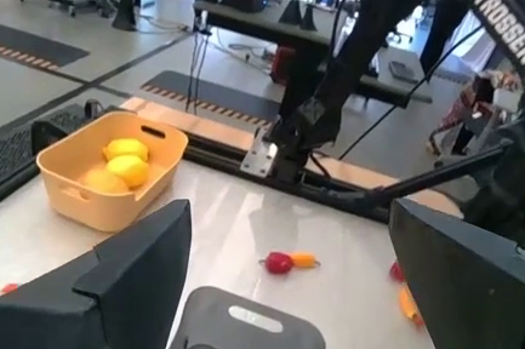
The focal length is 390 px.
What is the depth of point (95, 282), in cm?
6.3
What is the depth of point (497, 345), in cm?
6.7
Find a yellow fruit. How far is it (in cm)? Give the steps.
Location: (126, 146)
Opposite edges: (103, 149), (148, 150)
Span in pixels = sqrt((148 - 103)^2 + (150 - 149)^2) = 45 px
Actual span: about 7.3 cm
Distance = focal length * actual span / span in pixels = 390 * 7.3 / 45 = 63.3 cm
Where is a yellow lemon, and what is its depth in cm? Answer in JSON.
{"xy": [100, 176], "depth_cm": 60.0}
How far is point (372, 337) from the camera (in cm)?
47.7
